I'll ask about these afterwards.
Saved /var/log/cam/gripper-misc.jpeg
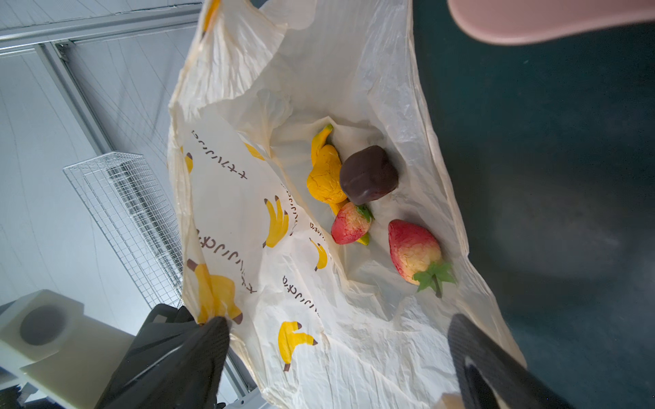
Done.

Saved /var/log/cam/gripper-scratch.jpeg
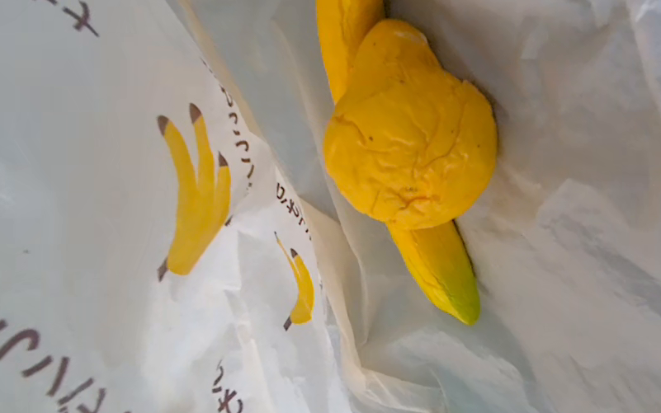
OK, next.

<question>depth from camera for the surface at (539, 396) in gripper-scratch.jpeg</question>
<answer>26.1 cm.</answer>
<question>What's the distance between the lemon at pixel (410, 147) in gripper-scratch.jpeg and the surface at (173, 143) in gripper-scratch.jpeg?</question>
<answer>8.4 cm.</answer>
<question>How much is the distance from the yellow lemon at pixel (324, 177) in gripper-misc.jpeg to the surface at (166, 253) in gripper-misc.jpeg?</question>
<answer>54.9 cm.</answer>
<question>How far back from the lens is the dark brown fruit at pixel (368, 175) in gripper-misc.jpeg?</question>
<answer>23.4 cm.</answer>
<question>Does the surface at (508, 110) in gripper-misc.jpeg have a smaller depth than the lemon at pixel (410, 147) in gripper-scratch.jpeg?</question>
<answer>Yes.</answer>
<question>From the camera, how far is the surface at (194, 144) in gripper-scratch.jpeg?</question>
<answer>21.0 cm.</answer>
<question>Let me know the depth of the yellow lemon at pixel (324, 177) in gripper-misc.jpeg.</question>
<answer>33.0 cm.</answer>
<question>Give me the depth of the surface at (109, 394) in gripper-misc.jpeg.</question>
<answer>14.7 cm.</answer>
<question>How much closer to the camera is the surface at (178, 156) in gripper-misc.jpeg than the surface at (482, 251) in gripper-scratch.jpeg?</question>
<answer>11.9 cm.</answer>
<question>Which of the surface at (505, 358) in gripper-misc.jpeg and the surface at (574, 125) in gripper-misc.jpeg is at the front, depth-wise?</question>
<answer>The surface at (505, 358) in gripper-misc.jpeg.</answer>
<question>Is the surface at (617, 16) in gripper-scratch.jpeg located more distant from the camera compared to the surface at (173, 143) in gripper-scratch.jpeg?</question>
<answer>No.</answer>
